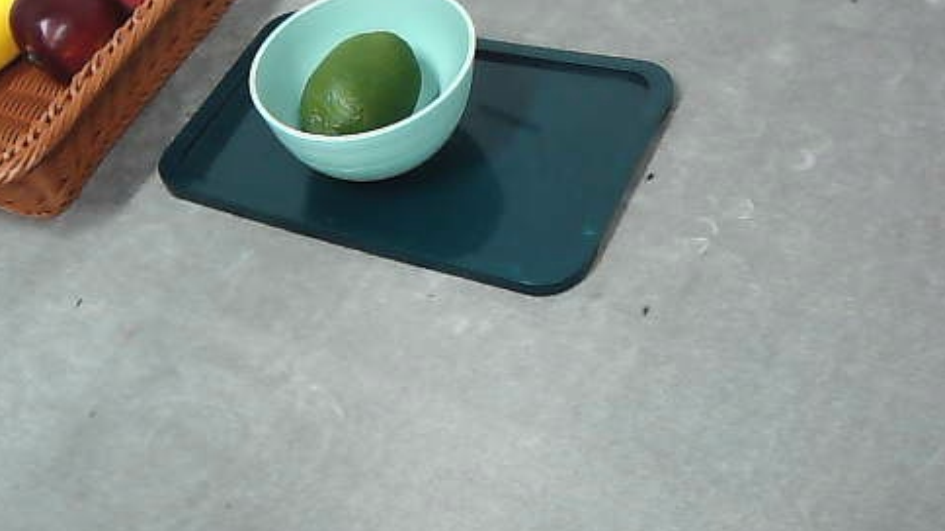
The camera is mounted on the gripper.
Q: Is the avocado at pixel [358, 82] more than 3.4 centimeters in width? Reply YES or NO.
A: YES
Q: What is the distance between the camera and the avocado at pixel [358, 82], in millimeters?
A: 445 millimeters
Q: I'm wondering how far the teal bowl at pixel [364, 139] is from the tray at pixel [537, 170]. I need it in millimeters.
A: 101 millimeters
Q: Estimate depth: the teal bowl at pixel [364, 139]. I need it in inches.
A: 16.7 inches
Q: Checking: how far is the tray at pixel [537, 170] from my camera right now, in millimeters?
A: 466 millimeters
